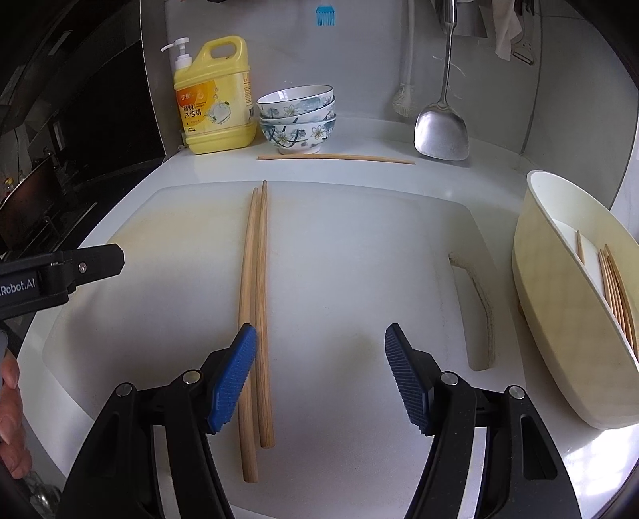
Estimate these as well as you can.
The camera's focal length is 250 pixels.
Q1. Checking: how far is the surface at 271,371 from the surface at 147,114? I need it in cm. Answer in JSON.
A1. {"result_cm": 53.9}

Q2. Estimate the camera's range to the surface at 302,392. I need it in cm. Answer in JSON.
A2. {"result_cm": 11.4}

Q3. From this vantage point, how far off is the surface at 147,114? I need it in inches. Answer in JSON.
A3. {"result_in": 12.9}

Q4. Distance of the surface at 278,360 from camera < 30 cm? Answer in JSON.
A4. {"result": true}

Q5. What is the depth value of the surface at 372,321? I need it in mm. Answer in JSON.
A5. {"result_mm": 142}

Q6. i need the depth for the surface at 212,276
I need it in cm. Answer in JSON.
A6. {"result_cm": 16.6}

